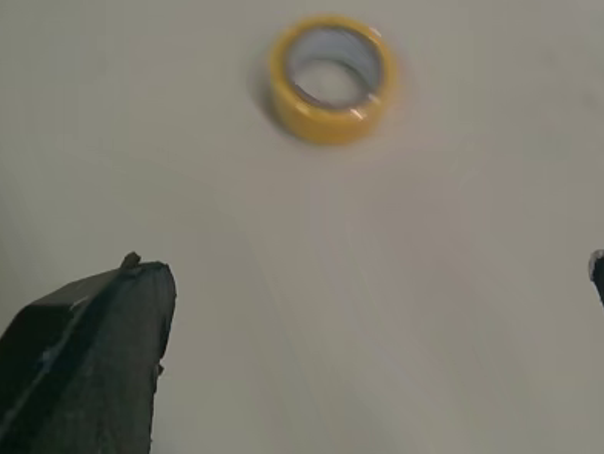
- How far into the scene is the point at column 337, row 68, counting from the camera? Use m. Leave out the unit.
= 0.233
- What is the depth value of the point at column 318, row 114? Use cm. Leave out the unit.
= 21.4
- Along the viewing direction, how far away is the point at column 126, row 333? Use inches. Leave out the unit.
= 3.2
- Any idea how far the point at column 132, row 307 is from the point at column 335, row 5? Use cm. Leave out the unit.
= 18.9
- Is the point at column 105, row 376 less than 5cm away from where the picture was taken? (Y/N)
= N
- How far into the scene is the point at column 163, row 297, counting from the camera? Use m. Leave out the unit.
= 0.101
